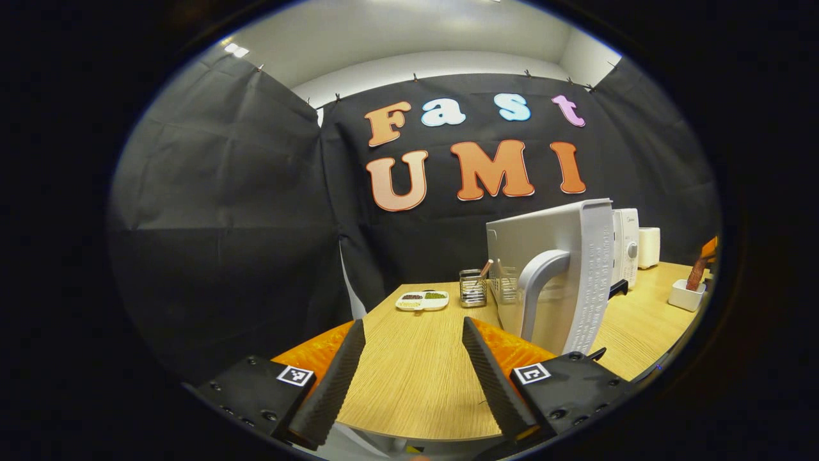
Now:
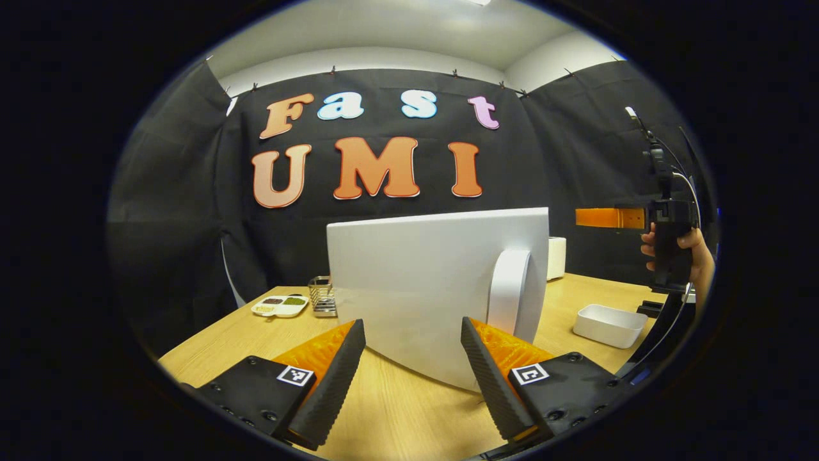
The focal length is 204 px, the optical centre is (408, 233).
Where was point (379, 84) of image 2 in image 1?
[468, 90]
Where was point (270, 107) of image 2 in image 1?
[368, 116]
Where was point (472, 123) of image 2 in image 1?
[563, 123]
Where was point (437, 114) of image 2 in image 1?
[532, 116]
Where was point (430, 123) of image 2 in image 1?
[529, 125]
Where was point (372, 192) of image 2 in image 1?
[493, 192]
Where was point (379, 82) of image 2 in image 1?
[467, 88]
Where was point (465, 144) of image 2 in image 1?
[564, 143]
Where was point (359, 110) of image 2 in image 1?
[461, 116]
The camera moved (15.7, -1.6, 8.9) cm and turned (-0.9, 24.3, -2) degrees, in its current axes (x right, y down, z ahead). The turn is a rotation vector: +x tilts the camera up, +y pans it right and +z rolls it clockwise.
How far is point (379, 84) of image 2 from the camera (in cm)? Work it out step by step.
Same point in image 1: (468, 90)
Lens distortion: too large to triangulate
Depth by eye ≈ 81.8 cm
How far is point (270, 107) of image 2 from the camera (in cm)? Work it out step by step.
Same point in image 1: (368, 116)
Lens distortion: too large to triangulate
Depth by eye ≈ 70.8 cm
